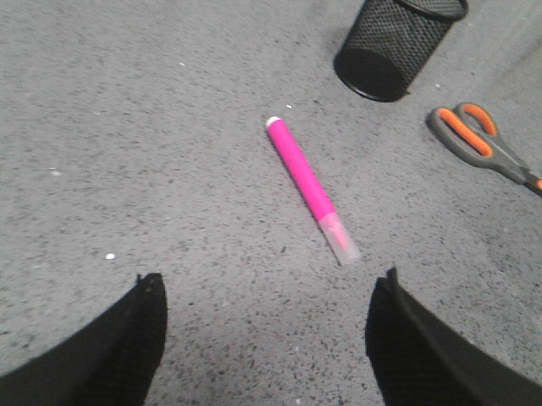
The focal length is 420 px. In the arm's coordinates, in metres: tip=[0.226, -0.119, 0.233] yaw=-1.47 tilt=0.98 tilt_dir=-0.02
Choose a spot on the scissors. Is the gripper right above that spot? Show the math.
Scissors: pixel (480, 147)
Going straight down, the gripper lands at: (214, 387)
Gap right in the image ≈ 0.228 m
Gap up in the image ≈ 0.218 m
Image right, in the arm's axes = (cos(yaw), sin(yaw)) = (cos(-1.47), sin(-1.47)) = (0.101, -0.995)
Image up, in the arm's axes = (-sin(yaw), cos(yaw)) = (0.995, 0.101)
Move = gap right × image right + gap up × image up = 0.228 × (0.101, -0.995) + 0.218 × (0.995, 0.101) = (0.240, -0.205) m
Target = tip + move = (0.226, -0.119) + (0.240, -0.205) = (0.466, -0.324) m
Length of the move = √(0.240² + (-0.205)²) = 0.316 m
Lined up (within 0.02 m)? 0.316 ≥ 0.02, so no
